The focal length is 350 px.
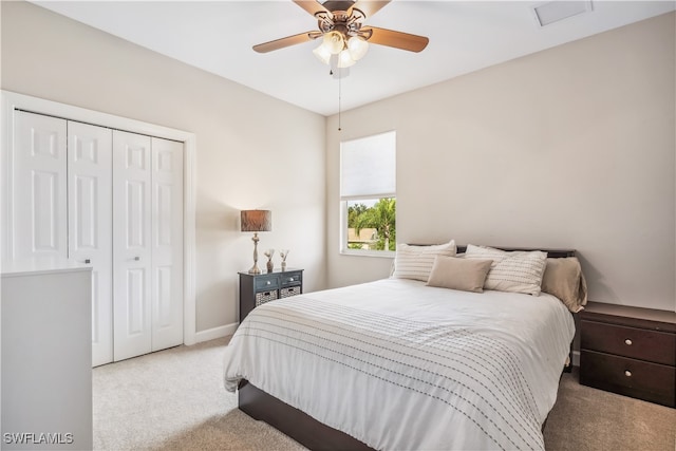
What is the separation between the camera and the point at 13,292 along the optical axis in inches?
47.4

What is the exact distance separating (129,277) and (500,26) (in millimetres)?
3853

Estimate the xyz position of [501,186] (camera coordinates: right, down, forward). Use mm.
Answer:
(1643, -393, 3494)

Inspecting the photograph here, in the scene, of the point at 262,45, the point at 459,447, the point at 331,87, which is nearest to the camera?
the point at 459,447

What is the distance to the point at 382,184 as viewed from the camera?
4.49 m

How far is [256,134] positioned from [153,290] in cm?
208

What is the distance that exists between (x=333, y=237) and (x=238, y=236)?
1.49 m

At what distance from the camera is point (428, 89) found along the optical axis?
4.00m

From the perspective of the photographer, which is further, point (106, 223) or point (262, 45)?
point (106, 223)

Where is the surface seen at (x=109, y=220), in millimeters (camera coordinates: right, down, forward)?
(-1988, -46, 3018)

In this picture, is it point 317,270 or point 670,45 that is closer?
point 670,45

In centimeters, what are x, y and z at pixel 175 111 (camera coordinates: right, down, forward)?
(-161, -113, 345)

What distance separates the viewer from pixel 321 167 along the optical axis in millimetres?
5031

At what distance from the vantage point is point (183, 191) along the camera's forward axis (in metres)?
3.53

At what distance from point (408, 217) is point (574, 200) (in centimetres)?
167

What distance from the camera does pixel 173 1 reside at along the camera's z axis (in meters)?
2.52

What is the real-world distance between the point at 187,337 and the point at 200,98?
247 centimetres

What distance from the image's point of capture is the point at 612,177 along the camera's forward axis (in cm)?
289

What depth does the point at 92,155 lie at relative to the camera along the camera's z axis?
2924 mm

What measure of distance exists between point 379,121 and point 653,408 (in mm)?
3674

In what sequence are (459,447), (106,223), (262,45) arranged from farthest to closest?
(106,223), (262,45), (459,447)

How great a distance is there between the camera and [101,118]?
9.61 ft

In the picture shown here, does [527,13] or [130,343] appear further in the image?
[130,343]
